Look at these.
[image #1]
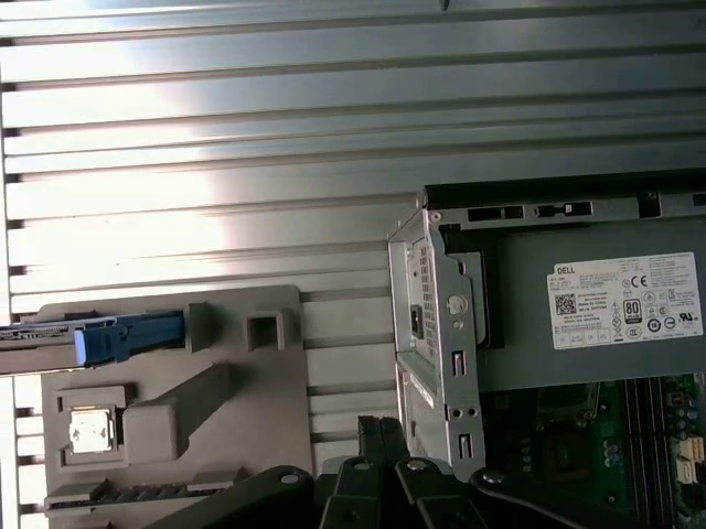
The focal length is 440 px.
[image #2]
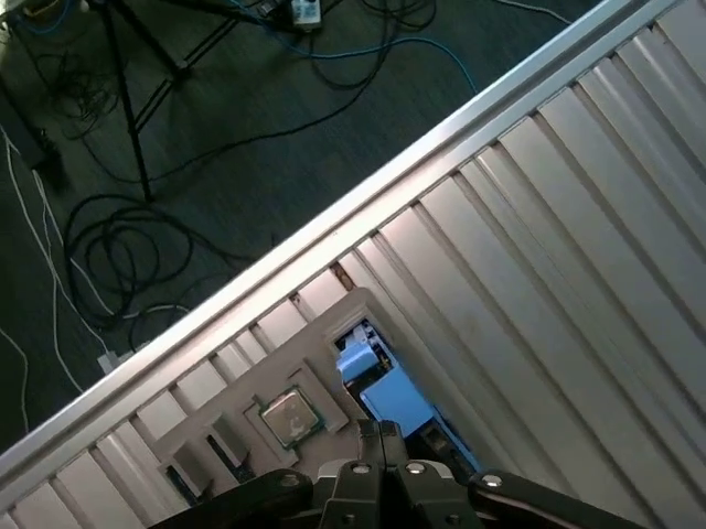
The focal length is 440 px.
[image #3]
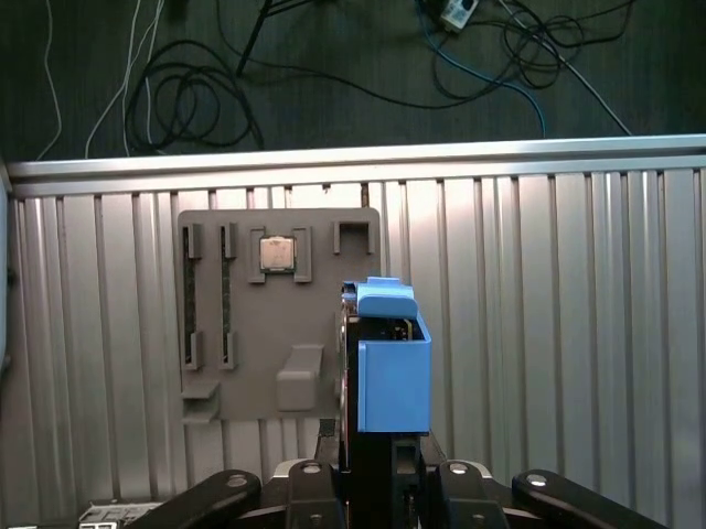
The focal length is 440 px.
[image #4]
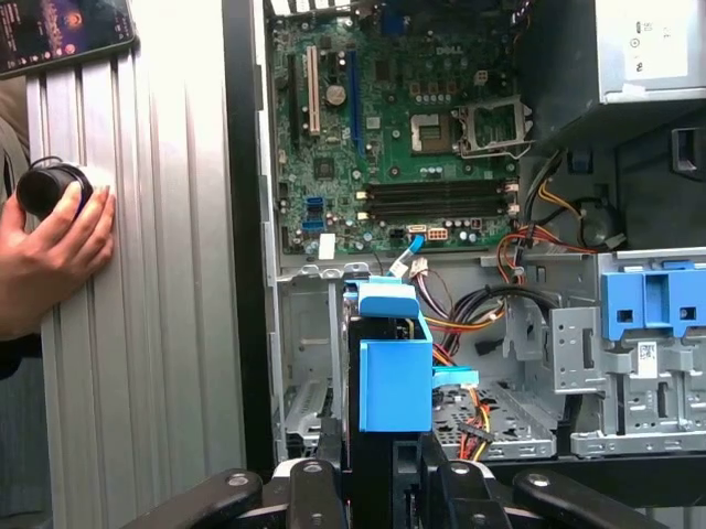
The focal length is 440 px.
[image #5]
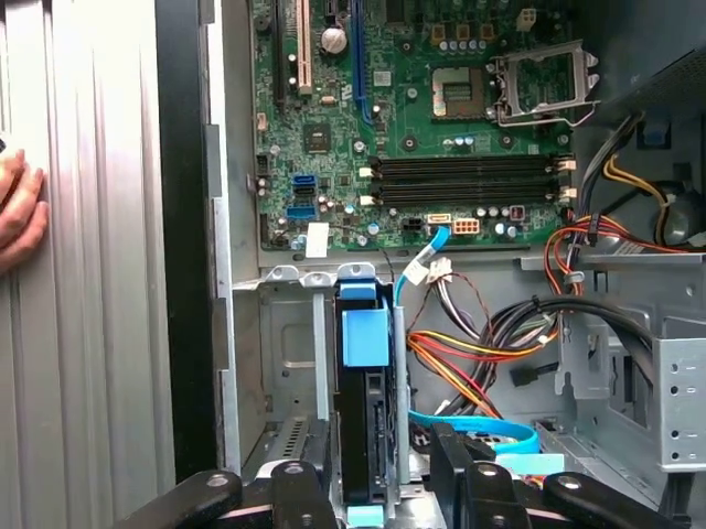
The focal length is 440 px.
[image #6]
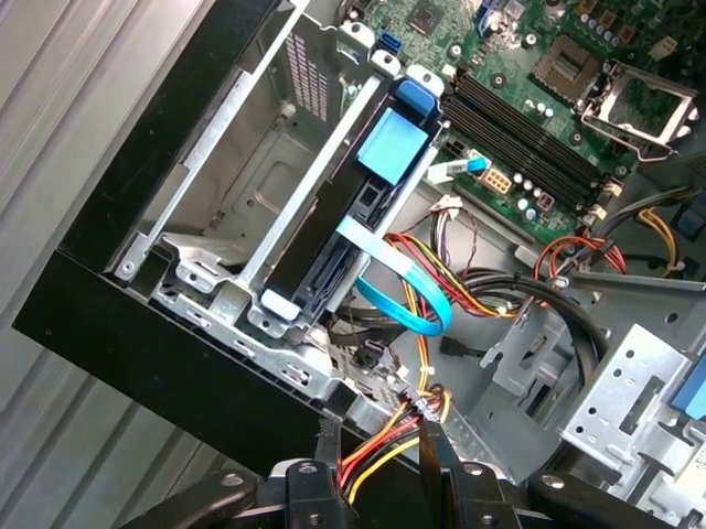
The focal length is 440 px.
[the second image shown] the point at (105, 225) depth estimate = 1.187 m
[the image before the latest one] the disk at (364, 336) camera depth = 0.202 m
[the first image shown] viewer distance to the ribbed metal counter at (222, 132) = 0.377 m
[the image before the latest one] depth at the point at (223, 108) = 0.193 m
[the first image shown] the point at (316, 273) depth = 0.374 m
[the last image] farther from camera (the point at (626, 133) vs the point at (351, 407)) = The point at (626, 133)
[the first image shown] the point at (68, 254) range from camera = 0.370 m
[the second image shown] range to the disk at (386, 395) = 0.184 m
